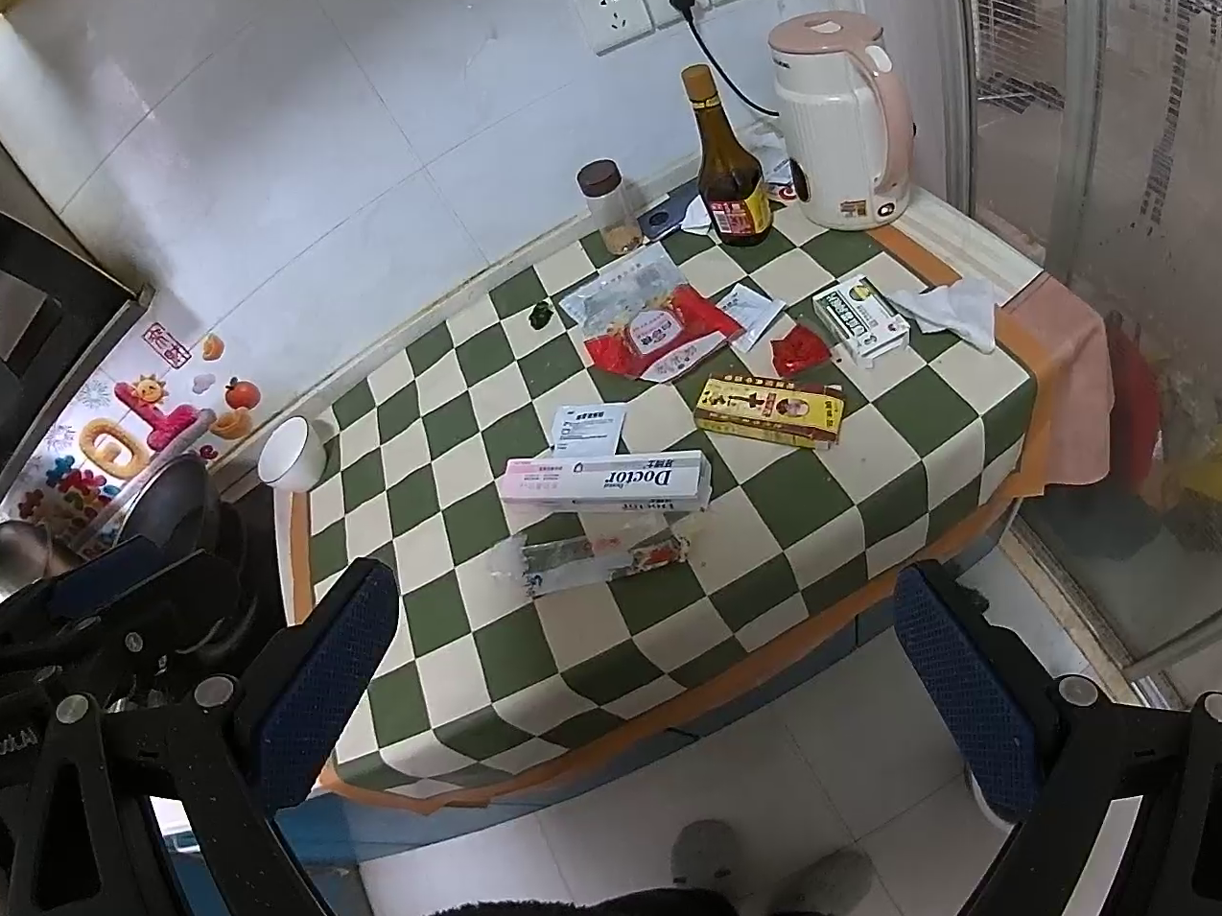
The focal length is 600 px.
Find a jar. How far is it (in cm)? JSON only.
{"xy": [599, 181], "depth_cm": 72.2}
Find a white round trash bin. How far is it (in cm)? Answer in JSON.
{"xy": [291, 462], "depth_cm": 74.5}
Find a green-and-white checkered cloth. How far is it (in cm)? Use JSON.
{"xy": [493, 679], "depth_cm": 48.2}
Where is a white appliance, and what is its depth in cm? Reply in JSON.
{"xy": [844, 107], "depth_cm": 53.6}
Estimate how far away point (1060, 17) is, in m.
0.489
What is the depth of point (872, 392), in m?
0.534
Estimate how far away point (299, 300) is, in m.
0.730
